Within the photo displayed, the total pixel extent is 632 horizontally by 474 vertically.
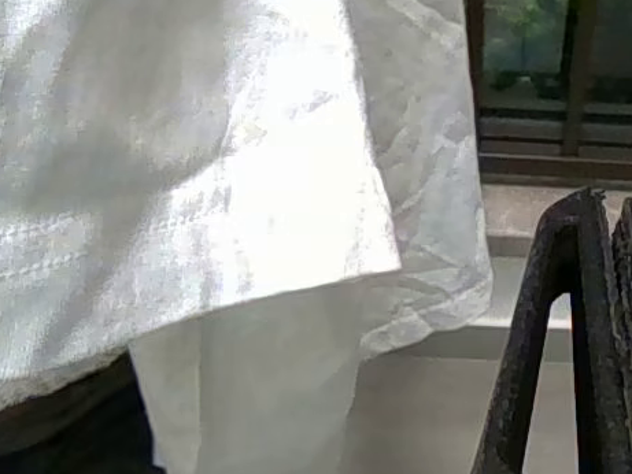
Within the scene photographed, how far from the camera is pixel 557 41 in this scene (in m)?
1.058

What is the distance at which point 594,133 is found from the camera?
1.119 m

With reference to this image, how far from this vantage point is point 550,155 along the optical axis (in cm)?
111.1

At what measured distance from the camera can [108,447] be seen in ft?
3.049
